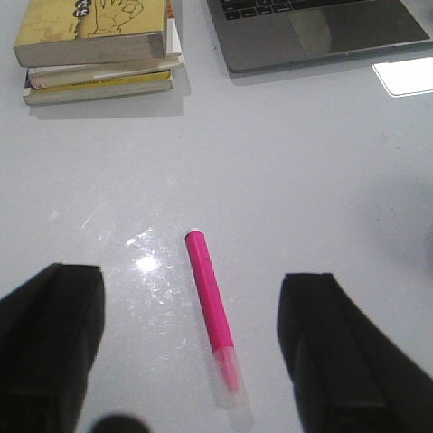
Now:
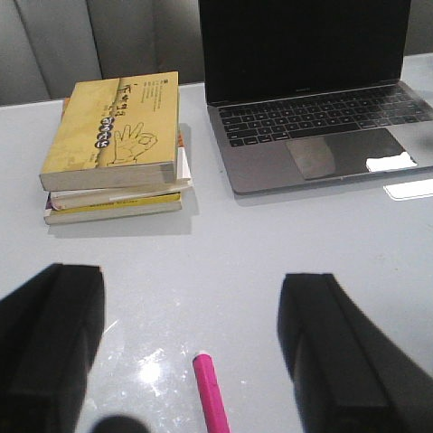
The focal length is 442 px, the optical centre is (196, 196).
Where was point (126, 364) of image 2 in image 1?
[117, 242]
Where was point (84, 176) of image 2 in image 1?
[63, 49]
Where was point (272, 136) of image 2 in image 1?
[272, 8]
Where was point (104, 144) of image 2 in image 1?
[84, 12]
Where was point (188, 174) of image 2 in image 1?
[179, 49]
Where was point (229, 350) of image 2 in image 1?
[221, 228]
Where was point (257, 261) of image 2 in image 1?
[252, 142]
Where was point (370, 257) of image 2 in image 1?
[371, 136]
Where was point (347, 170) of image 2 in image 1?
[353, 44]
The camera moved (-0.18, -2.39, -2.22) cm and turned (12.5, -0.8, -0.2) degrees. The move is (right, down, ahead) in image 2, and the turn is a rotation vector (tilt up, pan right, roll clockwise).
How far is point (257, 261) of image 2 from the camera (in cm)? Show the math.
Match in image 1: (252, 142)
Lens distortion: small
Corrected for the turn = (252, 142) rotated by (-12.5, 0.8, 0.2) degrees = (258, 239)
Disparity in y = 239 - 261 = -22 px
Pixels from centre = 239 - 196 = 43 px
Depth = (focal length · move down - pixels from centre · move ahead) / disparity = (442 · (-2.39) - 43 · (-2.22)) / (-22) = (-1056.38 - (-95.46)) / (-22) = -960.92 / (-22) = 43.7 cm
